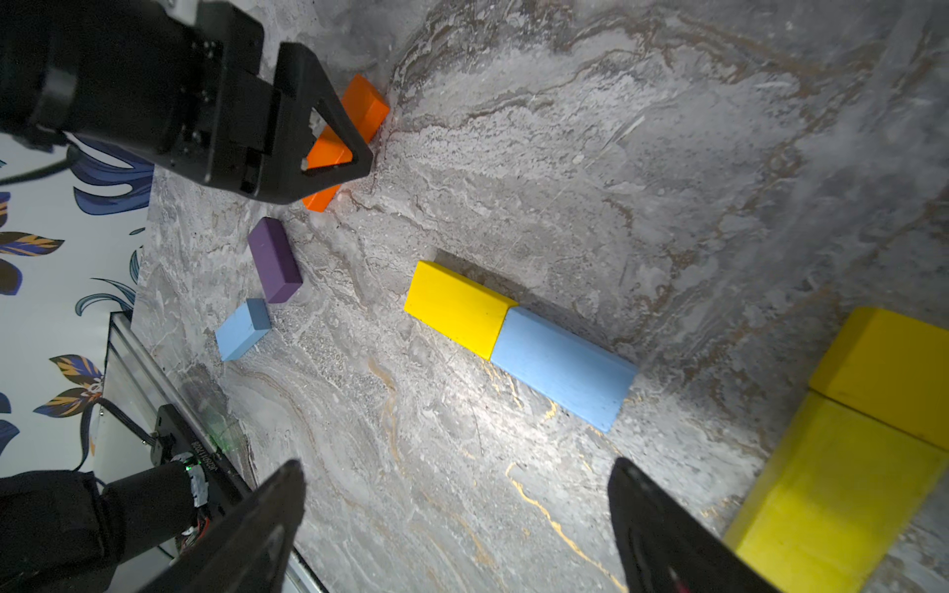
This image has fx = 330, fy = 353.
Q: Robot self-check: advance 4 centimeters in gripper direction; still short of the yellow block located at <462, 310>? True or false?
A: true
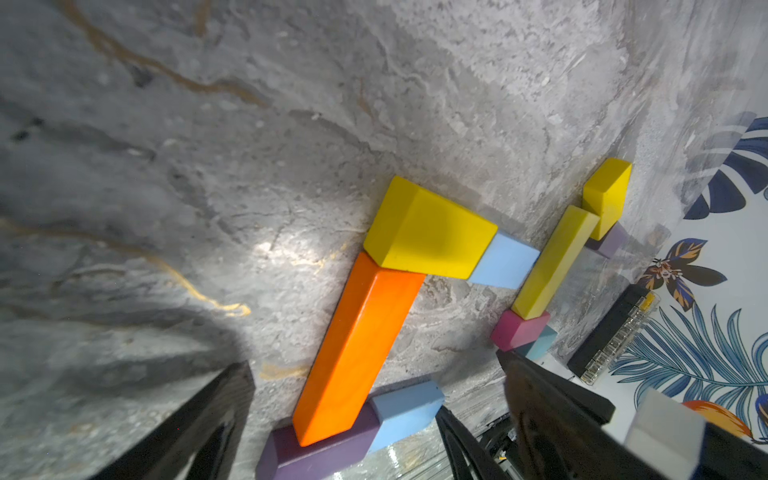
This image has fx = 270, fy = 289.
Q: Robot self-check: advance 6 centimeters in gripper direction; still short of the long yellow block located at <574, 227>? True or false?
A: true
